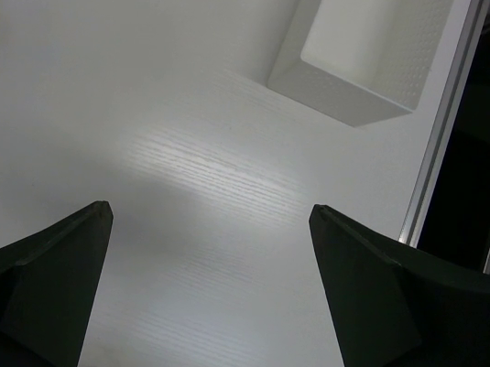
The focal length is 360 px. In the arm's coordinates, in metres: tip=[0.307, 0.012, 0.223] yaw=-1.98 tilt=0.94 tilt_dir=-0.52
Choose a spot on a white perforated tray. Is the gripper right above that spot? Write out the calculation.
White perforated tray: at (384, 6)
Going straight down, the gripper lands at: (178, 197)
Gap right in the picture: about 0.247 m
Gap up in the picture: about 0.225 m
Picture right, in the arm's axes = (cos(yaw), sin(yaw)) = (cos(-1.98), sin(-1.98)) = (-0.398, -0.917)
Picture up, in the arm's axes = (-sin(yaw), cos(yaw)) = (0.917, -0.398)
Move = gap right * picture right + gap up * picture up = 0.247 * (-0.398, -0.917) + 0.225 * (0.917, -0.398) = (0.108, -0.316) m
New position = tip + move = (0.307, 0.012) + (0.108, -0.316) = (0.415, -0.304) m
Length of the move = sqrt(0.108^2 + (-0.316)^2) = 0.334 m
Lined up (within 0.02 m)? 0.334 >= 0.02, so no
